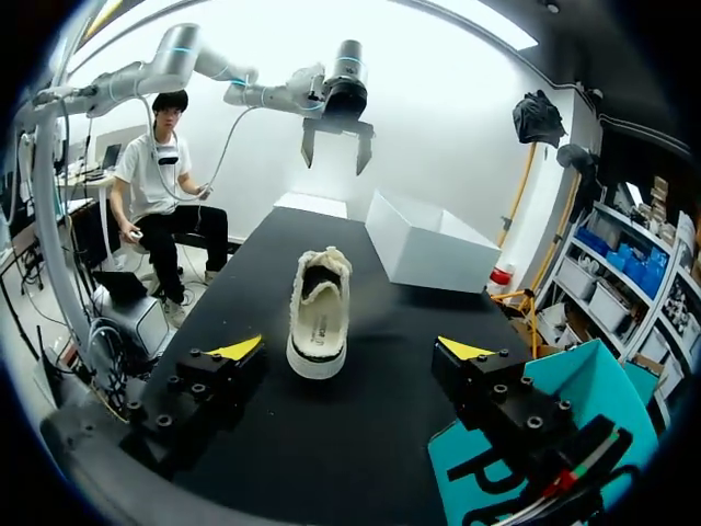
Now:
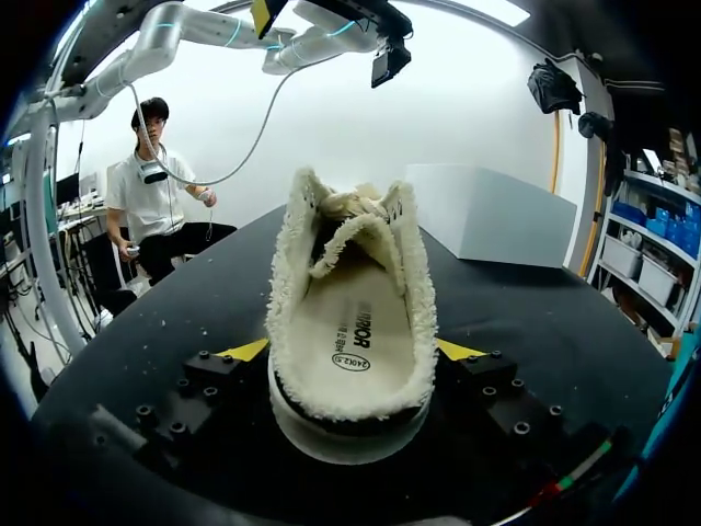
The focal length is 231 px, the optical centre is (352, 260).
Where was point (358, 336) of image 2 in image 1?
[320, 332]
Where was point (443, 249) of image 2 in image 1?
[384, 273]
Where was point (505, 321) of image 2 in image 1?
[401, 331]
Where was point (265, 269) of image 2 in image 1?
[271, 285]
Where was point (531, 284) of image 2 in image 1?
[438, 308]
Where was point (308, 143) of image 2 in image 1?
[296, 139]
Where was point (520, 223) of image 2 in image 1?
[443, 263]
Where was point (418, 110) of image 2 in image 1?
[403, 121]
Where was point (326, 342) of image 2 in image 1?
[309, 334]
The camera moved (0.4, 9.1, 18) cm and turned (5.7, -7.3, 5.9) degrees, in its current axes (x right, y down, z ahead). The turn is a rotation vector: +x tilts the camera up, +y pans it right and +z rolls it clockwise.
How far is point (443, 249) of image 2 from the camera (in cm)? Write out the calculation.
Match in image 1: (384, 273)
Lens distortion: small
Without the rotation = (384, 273) rotated by (-5.7, 7.3, -5.9) degrees = (418, 292)
Disparity in y = 292 - 249 = 43 px
Pixels from centre = 292 - 260 = 32 px
Depth = (focal length * move down - pixels from centre * move ahead) / disparity = (231 * 9.1 - 32 * 18) / 43 = (2102.1 - 576) / 43 = 1526.1 / 43 = 35.5 cm
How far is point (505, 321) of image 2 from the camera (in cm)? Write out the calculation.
Match in image 1: (401, 331)
Lens distortion: too large to triangulate
Depth by eye ~ 17.4 cm
